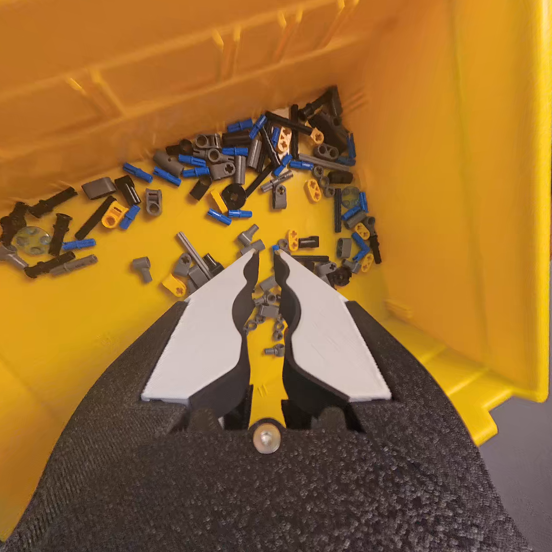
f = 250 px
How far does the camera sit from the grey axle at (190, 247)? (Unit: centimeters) 15.7 centimeters
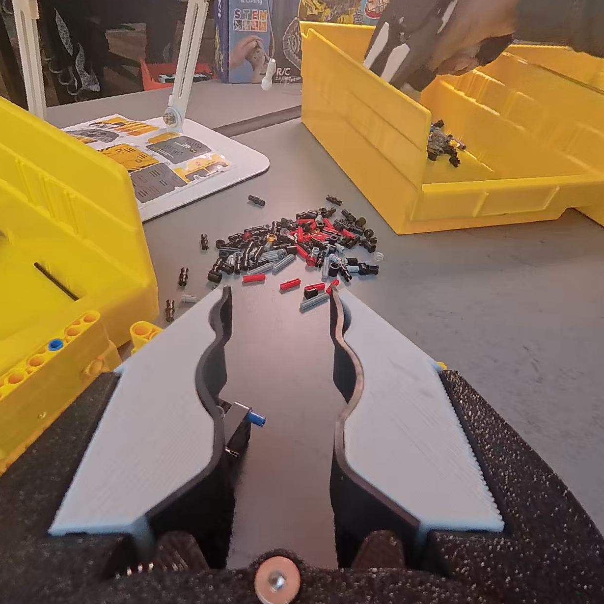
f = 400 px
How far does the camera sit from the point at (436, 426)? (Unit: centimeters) 7.9 centimeters
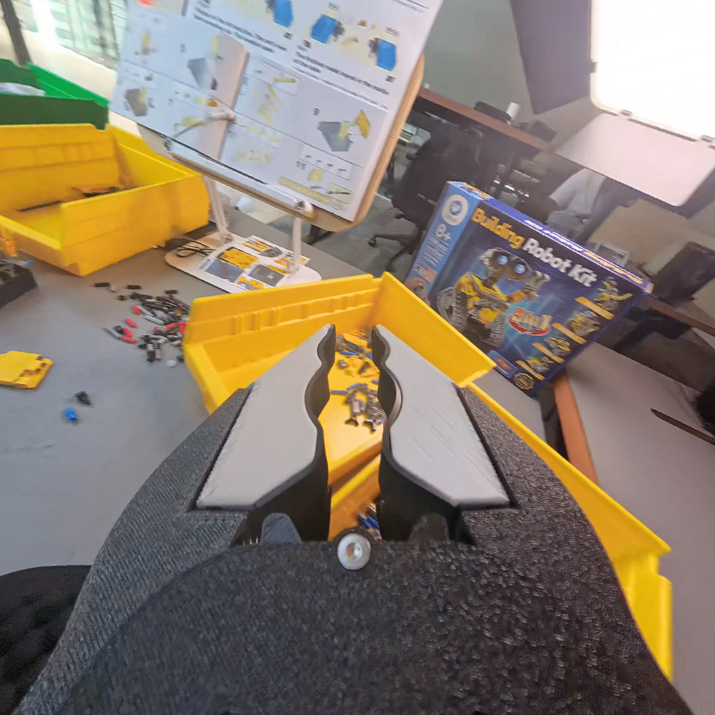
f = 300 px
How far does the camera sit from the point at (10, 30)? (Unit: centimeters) 209.3 centimeters
